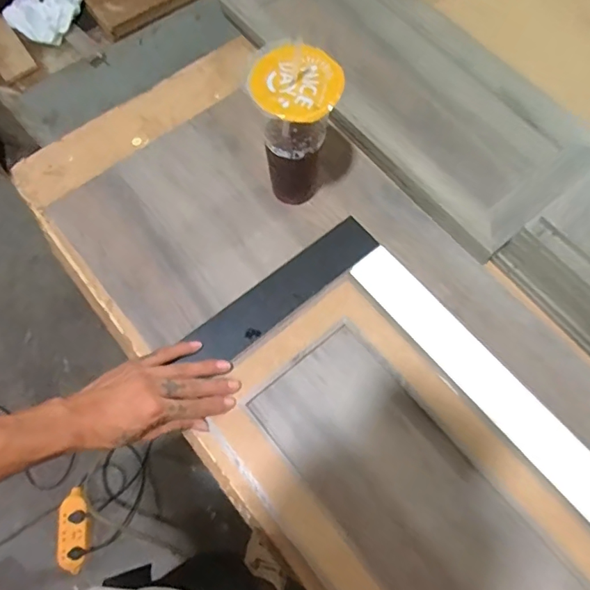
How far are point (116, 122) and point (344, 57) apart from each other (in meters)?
0.317

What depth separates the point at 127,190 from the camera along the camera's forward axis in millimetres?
632

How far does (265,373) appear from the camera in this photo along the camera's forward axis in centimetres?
52.6

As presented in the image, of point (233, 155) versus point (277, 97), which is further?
point (233, 155)

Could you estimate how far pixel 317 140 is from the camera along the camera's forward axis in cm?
51.2

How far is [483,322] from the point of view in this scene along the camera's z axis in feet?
1.823

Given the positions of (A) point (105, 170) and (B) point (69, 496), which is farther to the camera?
(B) point (69, 496)

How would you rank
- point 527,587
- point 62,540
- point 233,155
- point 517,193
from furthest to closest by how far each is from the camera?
point 62,540, point 233,155, point 517,193, point 527,587

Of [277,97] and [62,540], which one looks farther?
[62,540]

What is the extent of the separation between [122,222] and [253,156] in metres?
0.192

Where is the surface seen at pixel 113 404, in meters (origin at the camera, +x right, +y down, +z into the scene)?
(-0.170, 0.103, 0.455)

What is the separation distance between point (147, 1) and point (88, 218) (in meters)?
1.087

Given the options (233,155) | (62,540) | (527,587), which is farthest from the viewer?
(62,540)

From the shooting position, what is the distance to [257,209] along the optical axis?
0.621 m

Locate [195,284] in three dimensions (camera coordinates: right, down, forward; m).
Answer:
(-0.118, -0.013, 0.578)

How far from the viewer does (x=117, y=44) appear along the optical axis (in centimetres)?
141.0

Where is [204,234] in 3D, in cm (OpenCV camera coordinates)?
(-11.3, -7.6, 60.8)

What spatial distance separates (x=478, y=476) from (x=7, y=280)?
1358 millimetres

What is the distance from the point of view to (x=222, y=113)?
67.2cm

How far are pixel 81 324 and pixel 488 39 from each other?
4.321ft

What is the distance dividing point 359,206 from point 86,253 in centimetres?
34.3

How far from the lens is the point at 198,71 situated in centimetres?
69.5

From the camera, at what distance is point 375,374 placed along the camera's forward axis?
52.7cm
